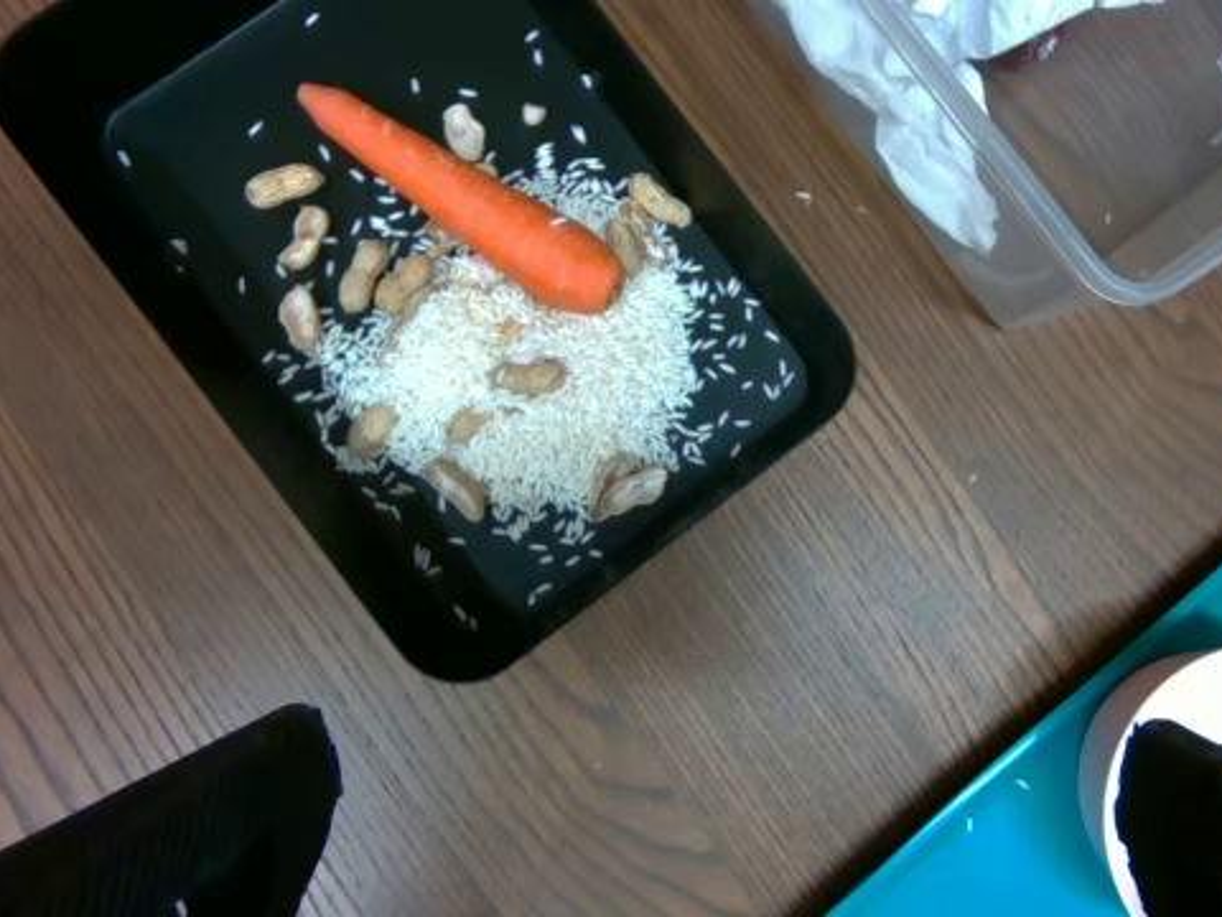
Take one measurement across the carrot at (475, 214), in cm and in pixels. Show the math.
Physical size ≈ 12.4 cm
Edge pixels: (319, 126), (614, 293)
Size in the image = sqrt((614 - 319)^2 + (293 - 126)^2) = 339 px
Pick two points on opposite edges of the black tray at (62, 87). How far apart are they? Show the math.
Physical size ≈ 19.2 cm
Edge pixels: (206, 392), (638, 64)
Size in the image = sqrt((638 - 206)^2 + (392 - 64)^2) = 542 px
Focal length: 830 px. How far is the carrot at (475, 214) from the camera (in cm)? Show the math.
Depth = focal length * physical size / size in the image = 830 * 12.4 / 339 = 30.4 cm
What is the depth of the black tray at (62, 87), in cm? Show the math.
Depth = focal length * physical size / size in the image = 830 * 19.2 / 542 = 29.4 cm
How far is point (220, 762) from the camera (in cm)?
7.6
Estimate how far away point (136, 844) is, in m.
0.065
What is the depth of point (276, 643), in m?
0.307
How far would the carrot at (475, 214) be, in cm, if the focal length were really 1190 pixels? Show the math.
Depth = focal length * physical size / size in the image = 1190 * 12.4 / 339 = 43.5 cm
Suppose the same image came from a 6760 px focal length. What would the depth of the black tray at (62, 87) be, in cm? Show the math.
Depth = focal length * physical size / size in the image = 6760 * 19.2 / 542 = 239.5 cm
